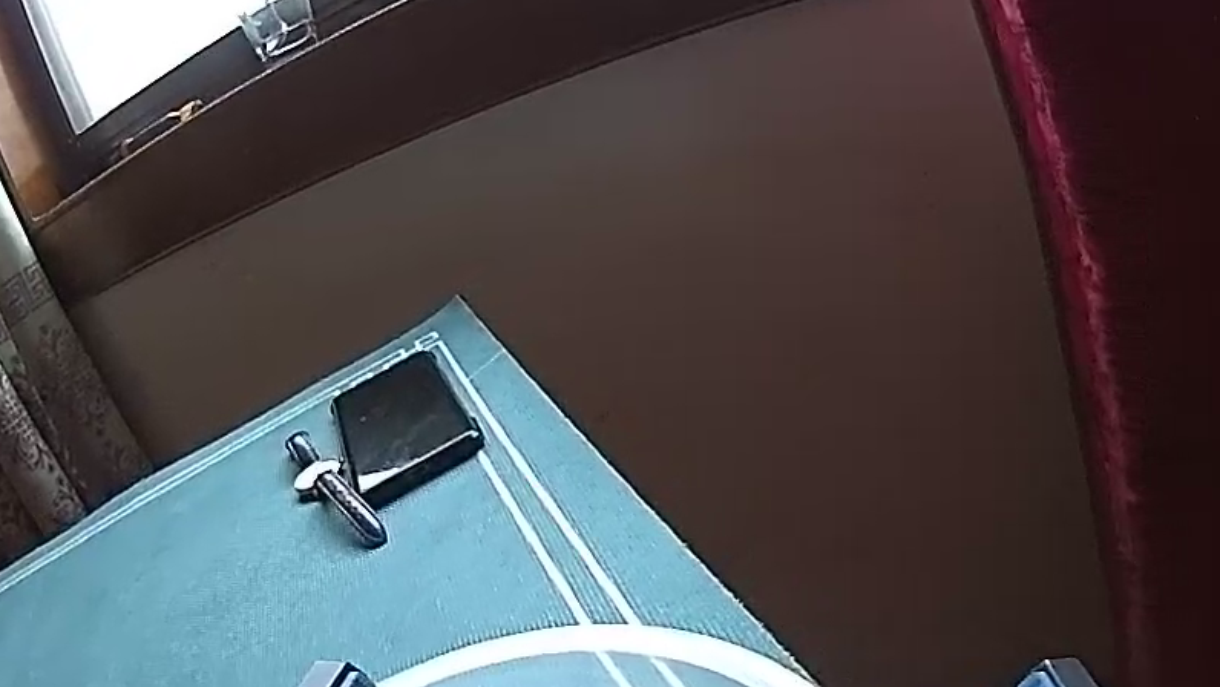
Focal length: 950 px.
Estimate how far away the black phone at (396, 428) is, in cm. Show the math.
True size ≈ 7.5 cm
Endpoints: (342, 458), (457, 396)
Size in pixels = √((457 − 342)² + (458 − 396)²) = 131 px
Distance from the camera = focal length × true size / size in pixels = 950 × 7.5 / 131 = 54.4 cm
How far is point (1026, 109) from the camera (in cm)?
48.7
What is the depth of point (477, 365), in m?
0.575
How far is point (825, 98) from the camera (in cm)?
68.5
